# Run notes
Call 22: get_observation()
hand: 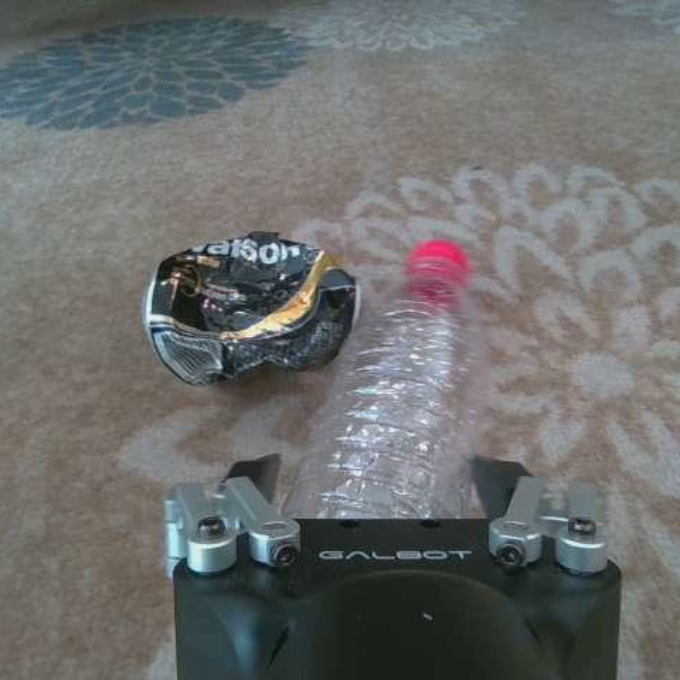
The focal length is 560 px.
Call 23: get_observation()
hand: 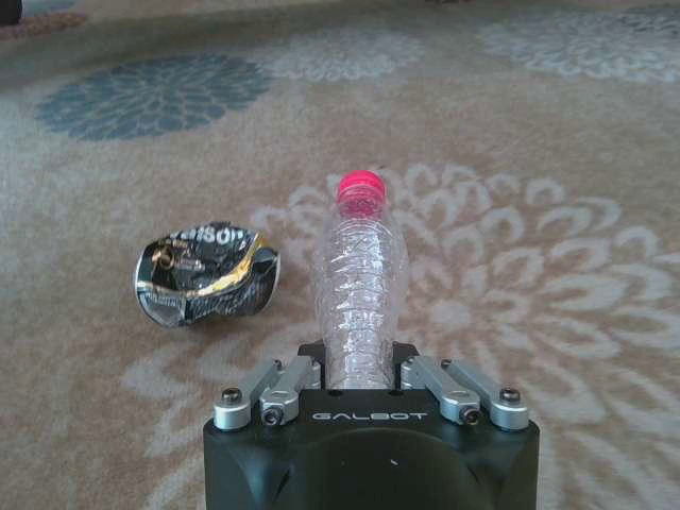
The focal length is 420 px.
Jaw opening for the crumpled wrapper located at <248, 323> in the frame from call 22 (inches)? 4.0 in
